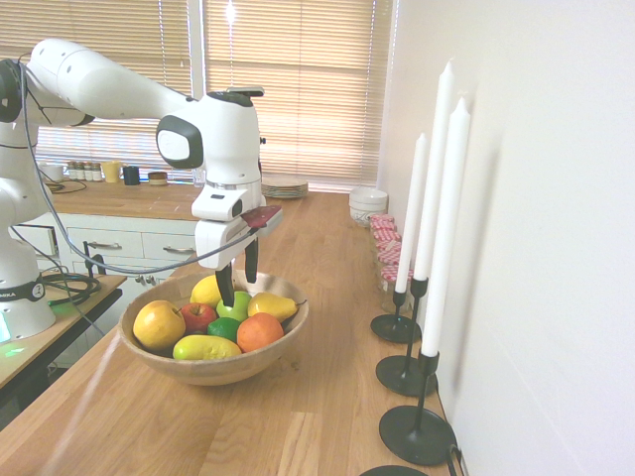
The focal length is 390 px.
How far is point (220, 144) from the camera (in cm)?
57.5
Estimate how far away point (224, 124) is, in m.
0.56
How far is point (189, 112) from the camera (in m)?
0.59
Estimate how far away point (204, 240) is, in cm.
58.2
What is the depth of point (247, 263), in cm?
74.5
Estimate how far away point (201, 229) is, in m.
0.58
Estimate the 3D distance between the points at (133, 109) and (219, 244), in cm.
34.7
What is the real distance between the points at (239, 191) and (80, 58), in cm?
37.6
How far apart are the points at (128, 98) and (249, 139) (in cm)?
28.8
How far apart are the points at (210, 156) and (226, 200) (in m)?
0.07
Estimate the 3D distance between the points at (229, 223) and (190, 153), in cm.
12.4
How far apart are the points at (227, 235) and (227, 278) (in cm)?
7.8
